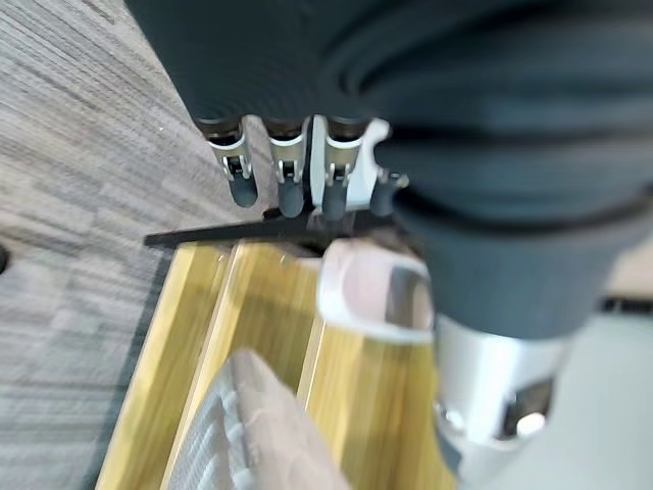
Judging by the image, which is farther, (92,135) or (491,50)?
(92,135)

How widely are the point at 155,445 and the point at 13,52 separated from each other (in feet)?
2.10

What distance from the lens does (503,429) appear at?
80mm

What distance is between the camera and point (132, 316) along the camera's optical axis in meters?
0.59

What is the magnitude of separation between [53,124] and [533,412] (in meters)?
0.69

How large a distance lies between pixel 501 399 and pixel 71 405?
0.69 metres

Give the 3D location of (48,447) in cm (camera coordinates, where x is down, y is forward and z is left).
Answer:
(29.5, 50.5, 45.7)

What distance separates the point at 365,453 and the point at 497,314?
0.41 m

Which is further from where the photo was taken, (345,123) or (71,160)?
(71,160)

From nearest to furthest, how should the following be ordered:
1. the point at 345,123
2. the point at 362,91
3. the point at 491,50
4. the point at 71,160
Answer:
the point at 491,50 → the point at 362,91 → the point at 345,123 → the point at 71,160

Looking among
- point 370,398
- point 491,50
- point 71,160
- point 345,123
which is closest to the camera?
point 491,50

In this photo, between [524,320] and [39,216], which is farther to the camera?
[39,216]

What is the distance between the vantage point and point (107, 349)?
0.56m

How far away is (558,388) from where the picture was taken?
15.09 inches

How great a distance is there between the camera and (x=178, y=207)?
645mm

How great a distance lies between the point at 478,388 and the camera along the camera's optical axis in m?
0.08

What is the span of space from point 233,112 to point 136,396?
58.8 centimetres

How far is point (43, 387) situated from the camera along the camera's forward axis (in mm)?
498

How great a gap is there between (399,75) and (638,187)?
4.1 centimetres

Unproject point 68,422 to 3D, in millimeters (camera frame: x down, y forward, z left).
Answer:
(262, 525, 438)

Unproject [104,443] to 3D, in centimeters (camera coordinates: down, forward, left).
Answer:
(32.0, 56.7, 40.8)

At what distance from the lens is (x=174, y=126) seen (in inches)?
24.84

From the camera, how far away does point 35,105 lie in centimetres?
47.6
